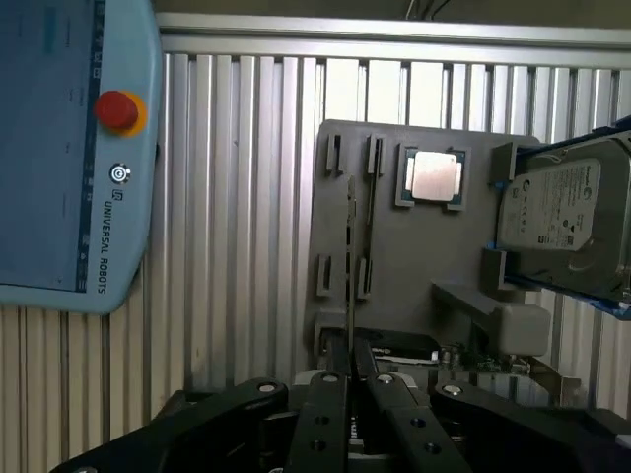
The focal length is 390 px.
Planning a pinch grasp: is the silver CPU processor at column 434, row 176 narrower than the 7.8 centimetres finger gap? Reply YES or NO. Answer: YES
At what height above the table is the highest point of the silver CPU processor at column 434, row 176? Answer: 2.3 centimetres
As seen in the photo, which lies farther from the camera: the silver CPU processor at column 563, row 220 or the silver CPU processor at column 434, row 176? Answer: the silver CPU processor at column 434, row 176
